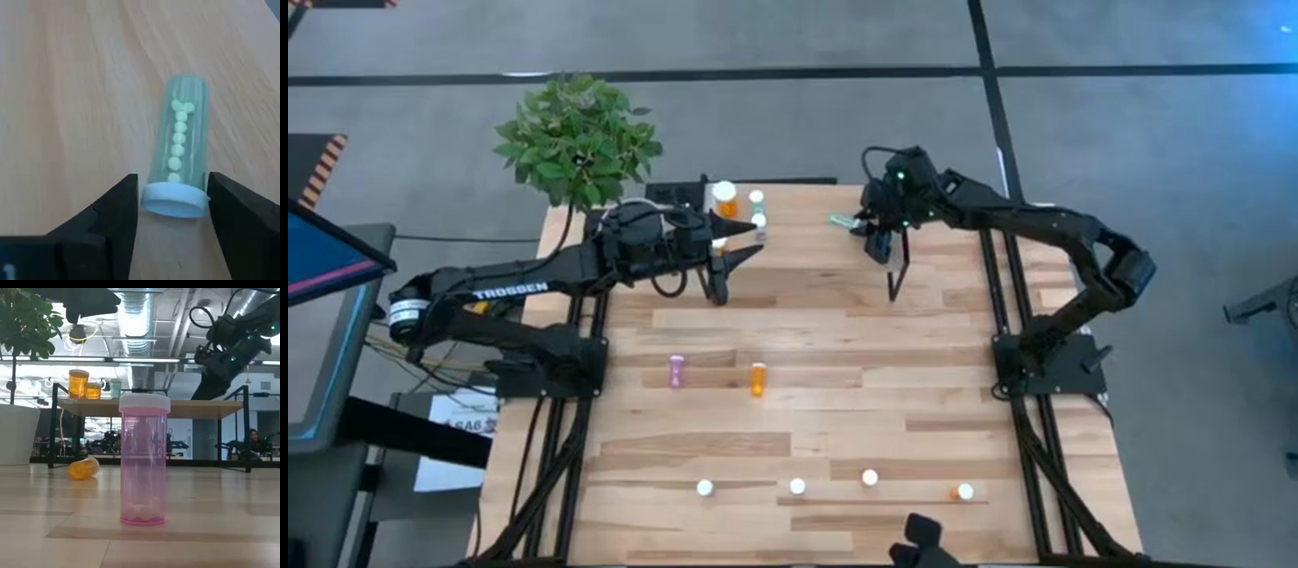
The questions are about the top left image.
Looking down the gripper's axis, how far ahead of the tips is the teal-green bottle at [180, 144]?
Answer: 1.1 centimeters.
